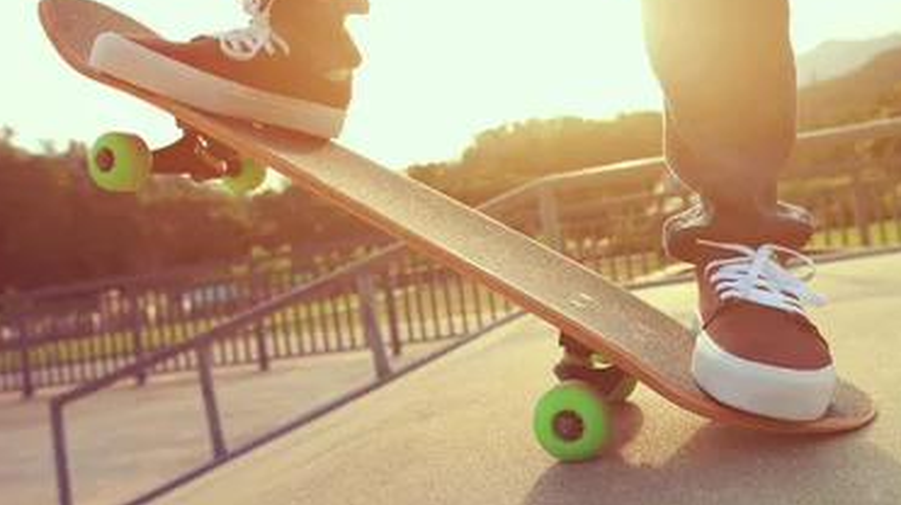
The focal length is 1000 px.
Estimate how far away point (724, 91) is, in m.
0.705
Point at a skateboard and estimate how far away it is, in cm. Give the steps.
Location: (448, 241)
Endpoints: (40, 15), (848, 430)
Size in pixels = sqrt((848 - 40)^2 + (430 - 15)^2) = 908 px
Real size ≈ 74.8 cm
Depth = focal length * real size / size in pixels = 1000 * 74.8 / 908 = 82.4 cm
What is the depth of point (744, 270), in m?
0.694
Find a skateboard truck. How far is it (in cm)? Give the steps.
Location: (171, 159)
Endpoints: (88, 159), (263, 166)
Size in pixels = sqrt((263 - 88)^2 + (166 - 159)^2) = 175 px
Real size ≈ 16.4 cm
Depth = focal length * real size / size in pixels = 1000 * 16.4 / 175 = 93.7 cm
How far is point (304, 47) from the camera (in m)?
0.930
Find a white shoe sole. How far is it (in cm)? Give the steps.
Location: (210, 88)
Endpoints: (91, 52), (341, 132)
Size in pixels = sqrt((341 - 91)^2 + (132 - 52)^2) = 262 px
Real size ≈ 22.8 cm
Depth = focal length * real size / size in pixels = 1000 * 22.8 / 262 = 87.0 cm
